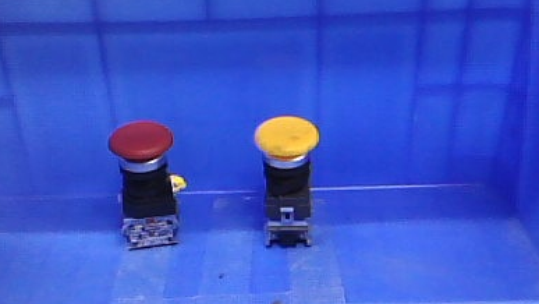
Q: How far away does the yellow button at (286,137) sit from the point where this was shot? (Unit: cm)
A: 39.4
Q: I'd like to know the width of the yellow button at (286,137). (Unit: cm)
A: 3.7
Q: What's the z-distance of the red button at (142,142) from the camera? (Unit: cm)
A: 39.7
